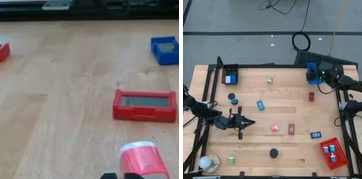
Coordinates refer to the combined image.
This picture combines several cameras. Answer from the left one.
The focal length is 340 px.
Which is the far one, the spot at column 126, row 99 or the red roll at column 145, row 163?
The spot at column 126, row 99
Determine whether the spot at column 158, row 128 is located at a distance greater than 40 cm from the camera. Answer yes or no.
No
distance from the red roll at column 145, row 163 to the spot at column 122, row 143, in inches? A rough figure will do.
3 in
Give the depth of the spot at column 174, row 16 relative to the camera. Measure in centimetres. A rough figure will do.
62 cm
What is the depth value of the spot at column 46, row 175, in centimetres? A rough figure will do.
26 cm
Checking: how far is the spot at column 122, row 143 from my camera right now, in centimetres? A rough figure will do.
30 cm
